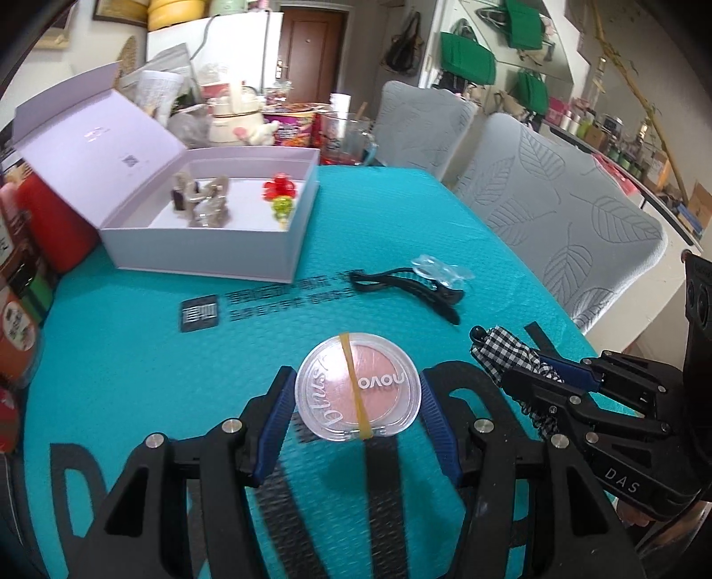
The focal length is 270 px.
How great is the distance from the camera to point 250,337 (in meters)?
0.204

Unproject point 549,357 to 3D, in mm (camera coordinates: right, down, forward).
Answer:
(122, 35, 136)

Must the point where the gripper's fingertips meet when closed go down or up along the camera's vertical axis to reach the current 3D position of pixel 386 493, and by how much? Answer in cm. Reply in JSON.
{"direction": "down", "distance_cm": 8.6}

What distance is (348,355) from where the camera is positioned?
11.9 centimetres

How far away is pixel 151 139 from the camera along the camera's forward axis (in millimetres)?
265

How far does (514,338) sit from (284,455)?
159 mm

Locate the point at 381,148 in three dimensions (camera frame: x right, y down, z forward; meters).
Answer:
(0.091, -0.525, 0.829)

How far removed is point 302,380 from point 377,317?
13.3 cm

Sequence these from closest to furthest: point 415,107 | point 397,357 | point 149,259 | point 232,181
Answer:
point 397,357 < point 149,259 < point 232,181 < point 415,107

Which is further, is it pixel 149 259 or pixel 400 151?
pixel 400 151

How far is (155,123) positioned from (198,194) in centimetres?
20.9

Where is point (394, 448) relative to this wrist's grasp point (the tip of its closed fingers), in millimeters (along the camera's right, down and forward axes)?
(27, 63, 31)

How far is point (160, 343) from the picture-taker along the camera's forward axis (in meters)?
0.184

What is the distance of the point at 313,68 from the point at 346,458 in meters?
4.101

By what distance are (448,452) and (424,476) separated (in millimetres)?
106

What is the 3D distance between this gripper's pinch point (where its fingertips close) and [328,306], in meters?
0.113

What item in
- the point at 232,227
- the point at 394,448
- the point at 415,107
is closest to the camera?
the point at 394,448

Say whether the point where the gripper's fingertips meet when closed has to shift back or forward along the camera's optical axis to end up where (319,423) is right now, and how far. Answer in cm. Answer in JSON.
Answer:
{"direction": "back", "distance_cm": 2.8}

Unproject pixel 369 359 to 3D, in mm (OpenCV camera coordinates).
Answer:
(7, 26, 120)

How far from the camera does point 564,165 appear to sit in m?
0.365

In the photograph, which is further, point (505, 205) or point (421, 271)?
point (505, 205)

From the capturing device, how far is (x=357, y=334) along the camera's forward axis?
0.126m

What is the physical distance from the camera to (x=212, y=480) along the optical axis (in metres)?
0.052

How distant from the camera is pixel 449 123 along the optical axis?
1.983 feet

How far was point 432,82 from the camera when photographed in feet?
4.505

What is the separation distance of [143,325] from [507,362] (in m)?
0.283
